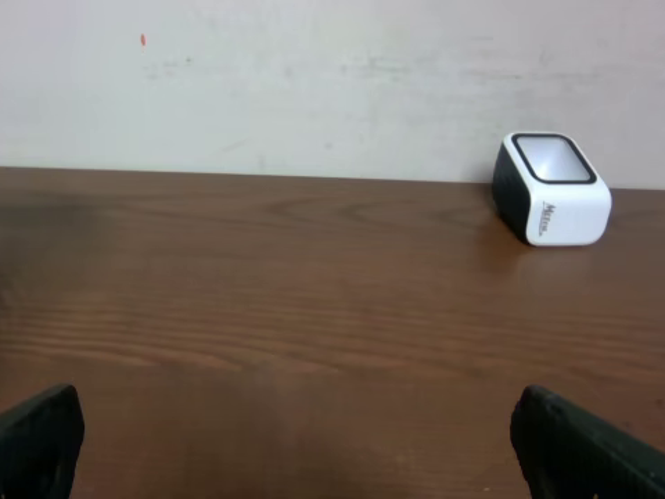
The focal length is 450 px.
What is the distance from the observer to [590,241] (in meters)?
0.487

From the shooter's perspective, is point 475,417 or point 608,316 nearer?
point 475,417

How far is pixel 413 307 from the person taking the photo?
39.1 centimetres

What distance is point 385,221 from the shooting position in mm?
514

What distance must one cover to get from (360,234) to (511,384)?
0.710 ft

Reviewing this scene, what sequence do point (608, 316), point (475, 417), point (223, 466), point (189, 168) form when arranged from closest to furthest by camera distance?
point (223, 466)
point (475, 417)
point (608, 316)
point (189, 168)

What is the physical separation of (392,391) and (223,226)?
0.857 feet

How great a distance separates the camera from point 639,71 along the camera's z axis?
552 mm

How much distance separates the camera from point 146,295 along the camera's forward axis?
0.376m

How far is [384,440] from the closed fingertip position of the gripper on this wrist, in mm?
208

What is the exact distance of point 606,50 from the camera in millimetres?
538

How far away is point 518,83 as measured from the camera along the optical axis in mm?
552

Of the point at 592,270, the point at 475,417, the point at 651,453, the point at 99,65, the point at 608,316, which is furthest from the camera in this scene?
the point at 99,65

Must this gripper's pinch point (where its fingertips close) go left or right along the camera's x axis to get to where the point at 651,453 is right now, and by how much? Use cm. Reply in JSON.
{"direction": "right", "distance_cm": 5.5}

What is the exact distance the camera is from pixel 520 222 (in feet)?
1.600

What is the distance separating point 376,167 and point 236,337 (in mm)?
336

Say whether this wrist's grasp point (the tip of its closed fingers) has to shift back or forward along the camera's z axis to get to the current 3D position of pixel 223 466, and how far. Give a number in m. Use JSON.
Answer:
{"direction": "forward", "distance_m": 0.161}

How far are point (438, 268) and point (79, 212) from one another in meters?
0.393

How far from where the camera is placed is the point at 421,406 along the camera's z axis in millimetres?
305

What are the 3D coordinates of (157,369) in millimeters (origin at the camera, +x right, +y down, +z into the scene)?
(-125, 85, 310)

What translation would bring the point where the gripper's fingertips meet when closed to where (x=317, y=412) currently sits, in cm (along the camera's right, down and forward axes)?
(-0.1, 7.2, 19.8)

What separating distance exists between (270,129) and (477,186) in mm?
281

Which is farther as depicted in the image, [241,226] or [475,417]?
[241,226]

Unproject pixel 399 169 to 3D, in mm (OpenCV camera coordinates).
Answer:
(87, -105, 601)

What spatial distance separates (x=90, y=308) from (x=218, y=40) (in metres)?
0.332

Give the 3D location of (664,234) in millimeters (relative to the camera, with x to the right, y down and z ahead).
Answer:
(373, -16, 535)

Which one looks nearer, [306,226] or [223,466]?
[223,466]
